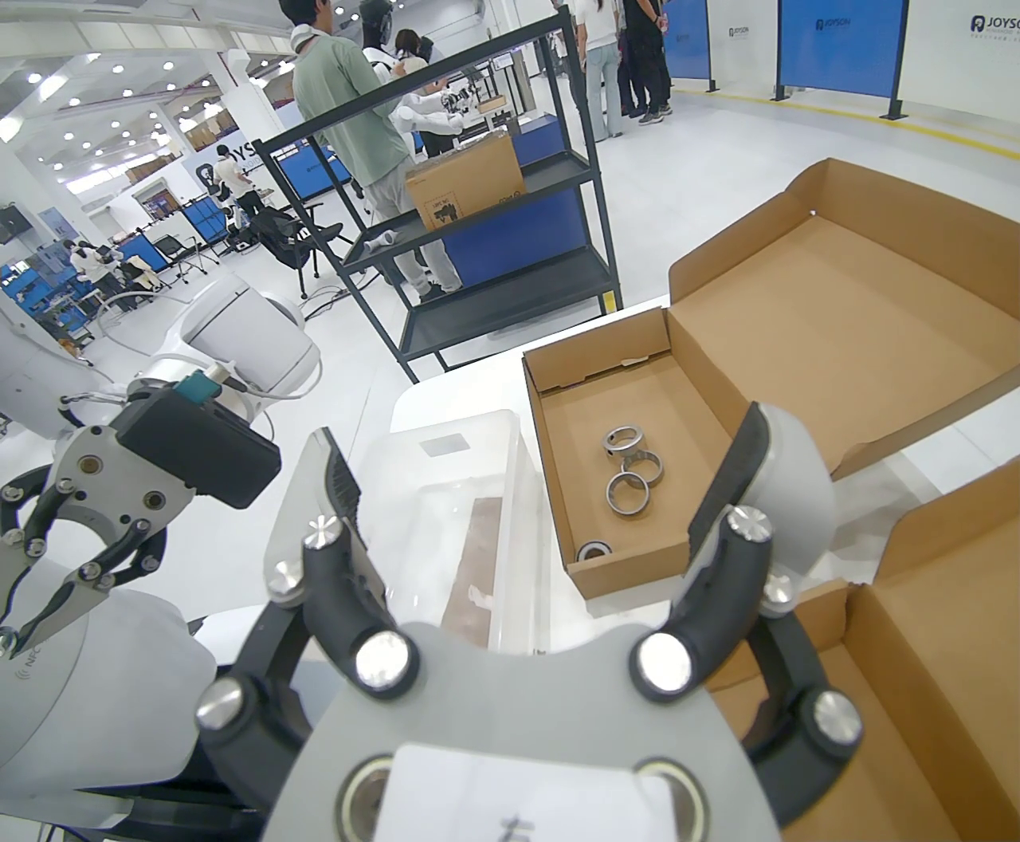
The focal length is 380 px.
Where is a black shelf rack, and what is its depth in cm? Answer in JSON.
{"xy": [568, 279], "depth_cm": 143.5}
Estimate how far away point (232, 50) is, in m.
4.749
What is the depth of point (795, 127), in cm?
292.1
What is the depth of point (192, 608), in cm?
139.0
